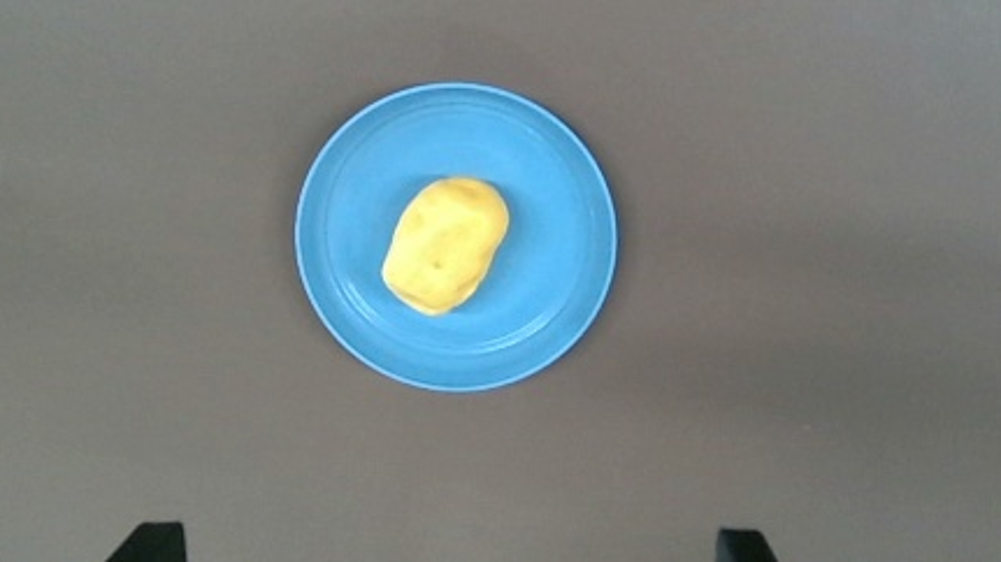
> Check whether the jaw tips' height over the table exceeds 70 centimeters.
No.
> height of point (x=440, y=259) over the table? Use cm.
5.0 centimeters.
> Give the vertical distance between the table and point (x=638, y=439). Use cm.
0.0 centimeters.
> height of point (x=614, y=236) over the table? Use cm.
1.8 centimeters.
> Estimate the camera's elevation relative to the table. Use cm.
56.0 centimeters.
